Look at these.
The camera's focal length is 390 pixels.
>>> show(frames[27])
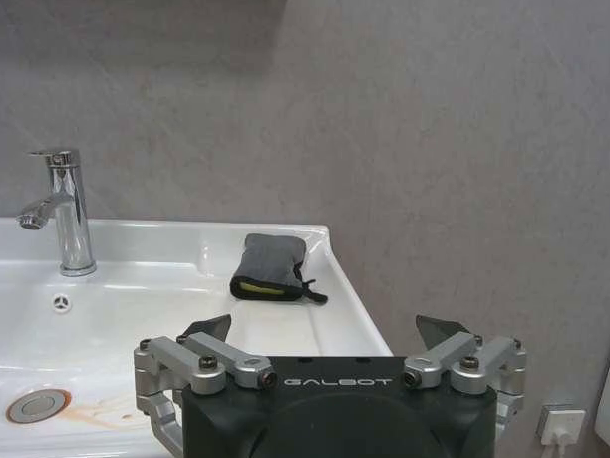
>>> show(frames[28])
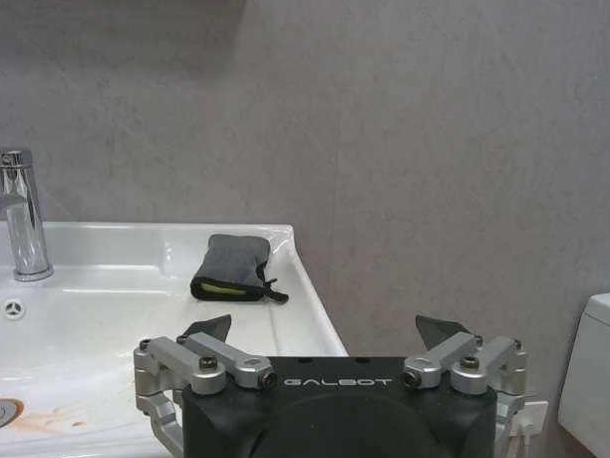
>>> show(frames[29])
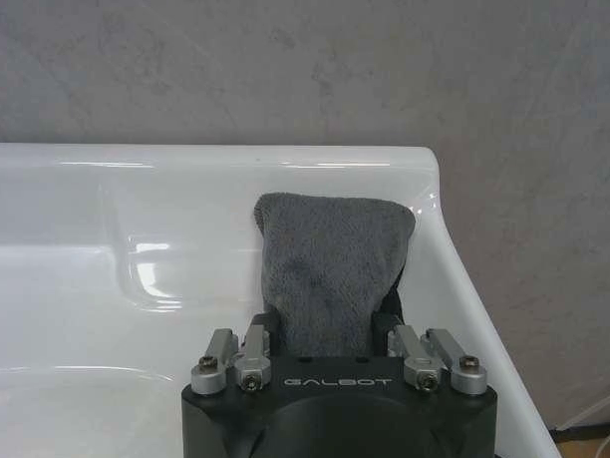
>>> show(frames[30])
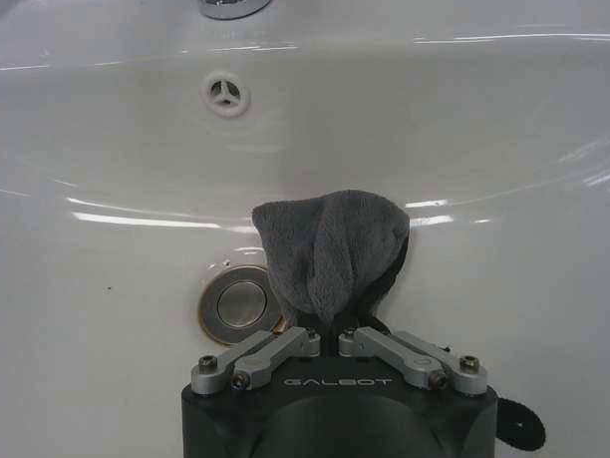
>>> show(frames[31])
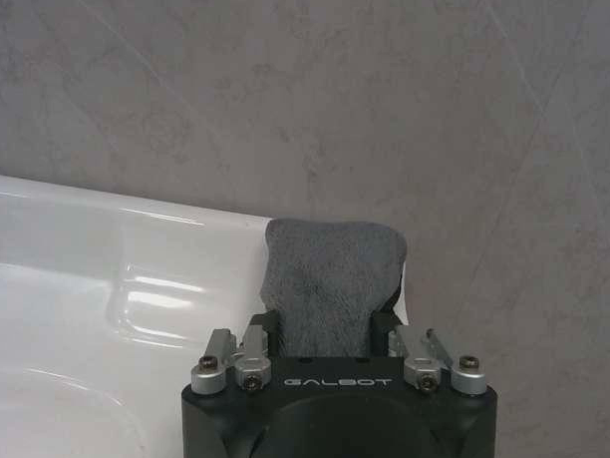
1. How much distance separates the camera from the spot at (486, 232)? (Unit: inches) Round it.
Approx. 13 inches
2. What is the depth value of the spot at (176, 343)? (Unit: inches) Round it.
Approx. 11 inches
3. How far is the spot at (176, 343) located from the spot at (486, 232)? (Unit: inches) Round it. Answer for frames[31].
Approx. 10 inches
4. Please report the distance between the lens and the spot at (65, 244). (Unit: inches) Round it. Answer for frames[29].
Approx. 11 inches
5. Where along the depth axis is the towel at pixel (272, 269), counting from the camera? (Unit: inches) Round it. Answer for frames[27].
Approx. 21 inches
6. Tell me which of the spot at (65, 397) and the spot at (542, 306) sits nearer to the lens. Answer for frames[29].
The spot at (65, 397)
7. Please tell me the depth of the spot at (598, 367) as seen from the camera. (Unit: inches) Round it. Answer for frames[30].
Approx. 8 inches
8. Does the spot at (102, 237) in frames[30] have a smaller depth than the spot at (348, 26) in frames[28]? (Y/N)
Y
